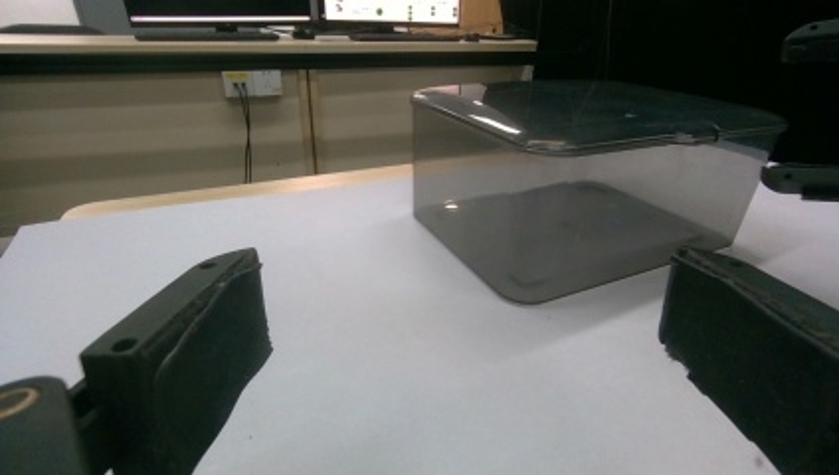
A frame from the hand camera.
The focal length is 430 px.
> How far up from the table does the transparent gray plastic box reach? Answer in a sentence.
I'd say 0.104 meters.
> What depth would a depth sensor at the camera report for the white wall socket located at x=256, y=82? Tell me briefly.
Roughly 1.313 meters.
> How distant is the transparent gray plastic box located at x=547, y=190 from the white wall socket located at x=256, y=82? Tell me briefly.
Approximately 1.306 meters.
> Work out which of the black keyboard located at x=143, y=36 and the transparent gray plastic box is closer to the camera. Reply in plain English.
The transparent gray plastic box, by the look of it.
